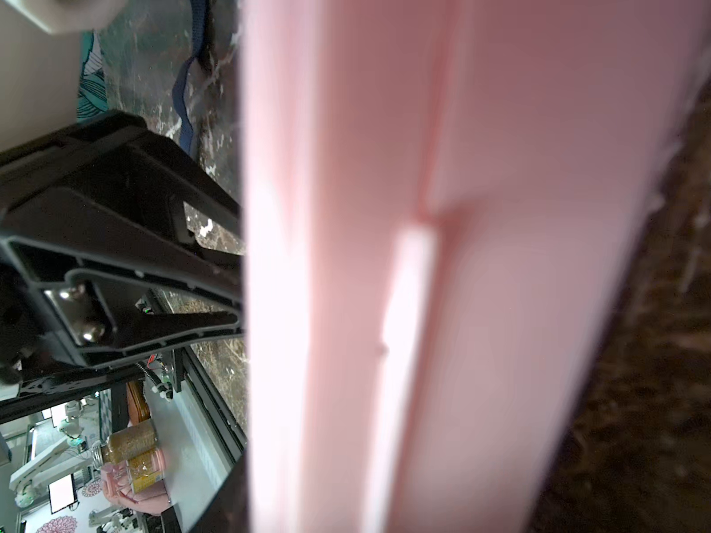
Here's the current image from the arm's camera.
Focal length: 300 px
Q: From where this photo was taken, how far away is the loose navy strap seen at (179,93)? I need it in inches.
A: approx. 7.5in
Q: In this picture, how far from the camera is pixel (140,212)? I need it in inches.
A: approx. 5.0in
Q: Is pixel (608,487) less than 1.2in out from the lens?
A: no
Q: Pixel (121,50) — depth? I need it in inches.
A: approx. 13.9in
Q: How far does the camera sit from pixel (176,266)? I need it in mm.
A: approx. 92mm
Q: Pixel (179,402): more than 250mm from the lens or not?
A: yes
